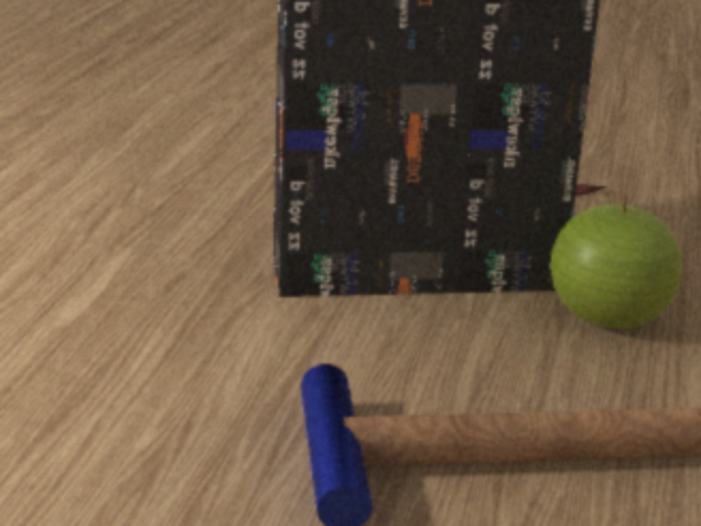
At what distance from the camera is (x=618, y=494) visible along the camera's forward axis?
0.66 meters

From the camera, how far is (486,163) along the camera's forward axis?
80.4 centimetres

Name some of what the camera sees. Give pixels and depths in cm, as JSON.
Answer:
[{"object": "hammer", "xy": [550, 437], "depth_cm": 66.5}, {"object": "box", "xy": [434, 33], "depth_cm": 76.2}]

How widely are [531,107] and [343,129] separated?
11.8 cm

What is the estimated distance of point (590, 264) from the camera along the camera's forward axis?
772 millimetres

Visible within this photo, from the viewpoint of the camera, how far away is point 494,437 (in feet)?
2.17

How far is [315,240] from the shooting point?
0.81m

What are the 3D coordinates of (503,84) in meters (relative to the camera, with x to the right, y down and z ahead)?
(0.094, -0.109, 0.782)

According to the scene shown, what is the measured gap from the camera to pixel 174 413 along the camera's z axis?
706 mm

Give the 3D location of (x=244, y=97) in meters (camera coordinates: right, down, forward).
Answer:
(-0.096, -0.151, 1.169)

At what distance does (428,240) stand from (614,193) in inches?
9.60

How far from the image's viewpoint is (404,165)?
2.619ft

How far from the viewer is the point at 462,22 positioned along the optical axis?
0.76 metres
